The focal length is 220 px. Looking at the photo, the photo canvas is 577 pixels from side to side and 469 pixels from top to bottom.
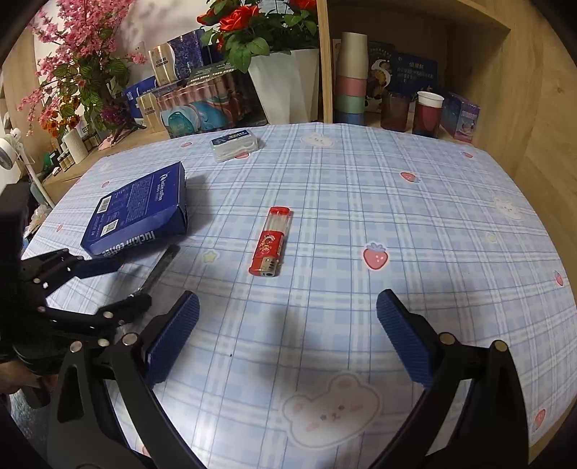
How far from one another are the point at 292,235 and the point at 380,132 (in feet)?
1.040

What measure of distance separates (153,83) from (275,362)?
98.6 centimetres

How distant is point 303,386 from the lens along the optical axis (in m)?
0.128

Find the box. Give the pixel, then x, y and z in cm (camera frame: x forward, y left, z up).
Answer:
(140, 209), at (21.8, 17.3, 2.5)

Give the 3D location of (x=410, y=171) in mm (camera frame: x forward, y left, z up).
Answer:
(291, -184, 91)

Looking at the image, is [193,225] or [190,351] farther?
[193,225]

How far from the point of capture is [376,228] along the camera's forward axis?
0.726 feet

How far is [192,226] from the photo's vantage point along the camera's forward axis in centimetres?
24.8

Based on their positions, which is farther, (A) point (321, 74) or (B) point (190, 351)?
(A) point (321, 74)

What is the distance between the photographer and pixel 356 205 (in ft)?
0.809

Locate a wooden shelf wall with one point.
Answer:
(522, 90)

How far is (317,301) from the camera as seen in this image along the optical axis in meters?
0.174

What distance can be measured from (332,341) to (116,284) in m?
0.239

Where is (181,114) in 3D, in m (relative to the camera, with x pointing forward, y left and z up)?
(0.460, 0.273, 0.295)

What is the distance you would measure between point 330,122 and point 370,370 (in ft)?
1.432

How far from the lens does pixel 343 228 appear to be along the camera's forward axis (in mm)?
225

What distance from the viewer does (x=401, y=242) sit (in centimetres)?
20.6

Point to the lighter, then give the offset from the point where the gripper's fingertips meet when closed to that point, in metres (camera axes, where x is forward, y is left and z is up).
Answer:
[272,242], offset (0.078, 0.017, 0.026)

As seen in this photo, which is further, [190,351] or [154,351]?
[190,351]

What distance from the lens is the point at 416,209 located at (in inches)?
9.23
